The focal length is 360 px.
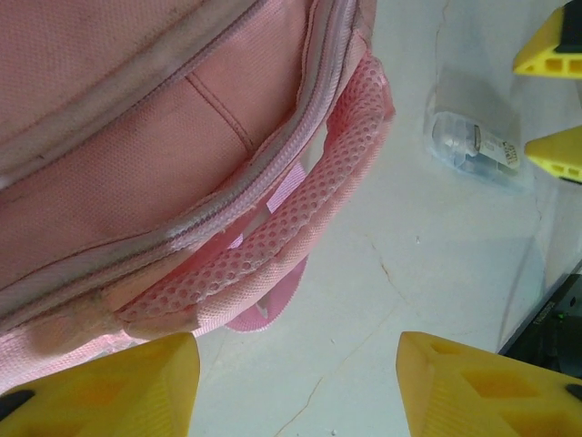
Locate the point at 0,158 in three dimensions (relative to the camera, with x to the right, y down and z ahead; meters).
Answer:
(-0.067, -0.014, 0.081)

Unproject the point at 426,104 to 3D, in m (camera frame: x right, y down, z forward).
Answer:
(0.104, -0.088, 0.274)

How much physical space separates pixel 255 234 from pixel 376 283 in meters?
0.140

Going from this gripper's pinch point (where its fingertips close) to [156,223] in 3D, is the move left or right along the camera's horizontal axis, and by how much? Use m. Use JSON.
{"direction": "left", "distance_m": 0.039}

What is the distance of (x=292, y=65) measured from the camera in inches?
4.89

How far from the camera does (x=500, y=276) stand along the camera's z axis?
31.3 centimetres

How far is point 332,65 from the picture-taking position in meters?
0.122

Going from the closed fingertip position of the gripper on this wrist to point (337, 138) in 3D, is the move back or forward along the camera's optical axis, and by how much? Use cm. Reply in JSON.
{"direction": "forward", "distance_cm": 3.9}

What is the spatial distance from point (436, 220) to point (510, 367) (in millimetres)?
210

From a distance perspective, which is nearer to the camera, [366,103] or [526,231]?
[366,103]

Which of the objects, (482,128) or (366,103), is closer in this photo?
(366,103)

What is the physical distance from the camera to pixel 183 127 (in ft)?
0.338

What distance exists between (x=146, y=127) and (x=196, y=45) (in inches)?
1.12

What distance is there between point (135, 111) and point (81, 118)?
0.014 m

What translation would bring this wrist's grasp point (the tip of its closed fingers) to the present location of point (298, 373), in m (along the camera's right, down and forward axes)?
(0.002, 0.048, 0.097)

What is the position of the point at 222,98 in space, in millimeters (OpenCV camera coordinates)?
(-21, -36, 109)

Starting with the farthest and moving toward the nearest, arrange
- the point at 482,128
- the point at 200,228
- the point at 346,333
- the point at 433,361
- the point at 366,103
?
the point at 482,128
the point at 346,333
the point at 366,103
the point at 200,228
the point at 433,361

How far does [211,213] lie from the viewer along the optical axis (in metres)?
0.097

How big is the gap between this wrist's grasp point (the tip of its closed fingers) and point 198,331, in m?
0.028

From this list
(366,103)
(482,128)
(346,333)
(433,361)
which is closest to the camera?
(433,361)

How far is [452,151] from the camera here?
279mm

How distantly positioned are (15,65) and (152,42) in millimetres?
32

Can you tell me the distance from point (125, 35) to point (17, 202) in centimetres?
5.0

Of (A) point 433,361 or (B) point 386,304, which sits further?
(B) point 386,304

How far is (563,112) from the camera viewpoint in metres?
0.430

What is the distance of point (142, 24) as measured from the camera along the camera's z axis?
95 millimetres

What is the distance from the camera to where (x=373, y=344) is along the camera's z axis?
0.729 feet
